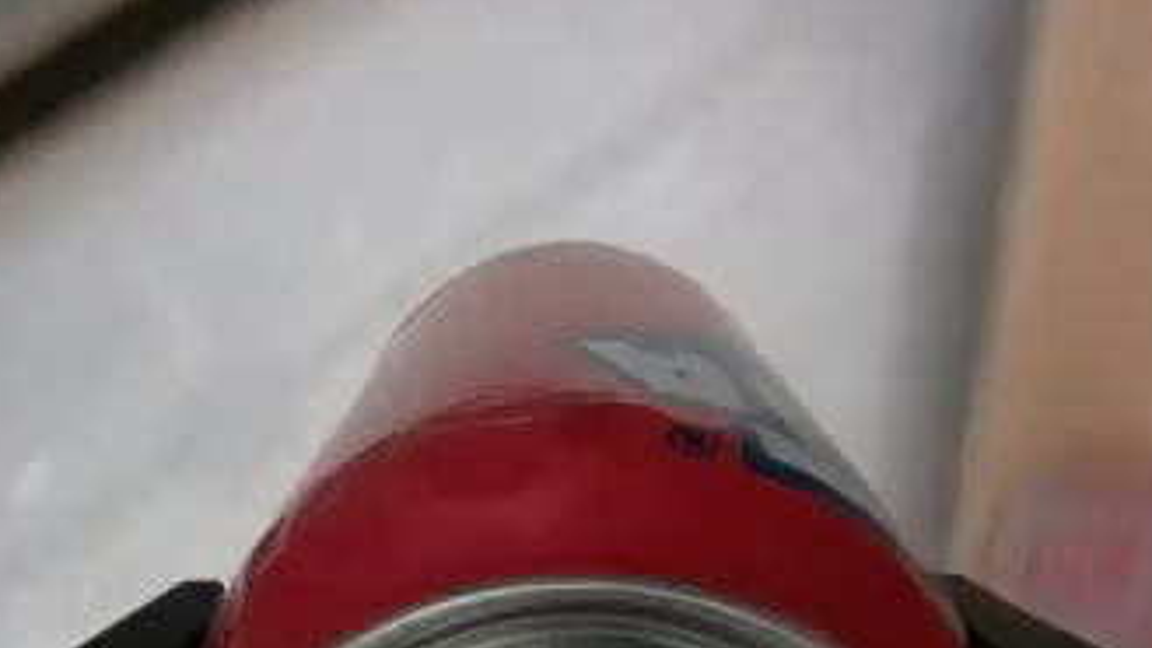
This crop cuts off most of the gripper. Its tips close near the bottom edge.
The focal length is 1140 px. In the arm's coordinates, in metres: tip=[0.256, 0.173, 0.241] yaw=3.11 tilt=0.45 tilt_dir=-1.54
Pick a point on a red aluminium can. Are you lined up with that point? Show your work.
Red aluminium can: pixel (579, 439)
Where the gripper would land: (534, 629)
Offset right in the picture ~ 0.001 m
Offset up in the picture ~ 0.016 m
Picture right, in the arm's axes = (cos(yaw), sin(yaw)) = (cos(3.11), sin(3.11)) = (-1.000, 0.032)
Picture up, in the arm's axes = (-sin(yaw), cos(yaw)) = (-0.032, -1.000)
Move = offset right * picture right + offset up * picture up = 0.001 * (-1.000, 0.032) + 0.016 * (-0.032, -1.000) = (-0.002, -0.016) m
New position = tip + move = (0.256, 0.173) + (-0.002, -0.016) = (0.254, 0.157) m
Length of the move = sqrt((-0.002)**2 + (-0.016)**2) = 0.016 m
Lined up (within 0.02 m)? 0.016 < 0.02, so yes
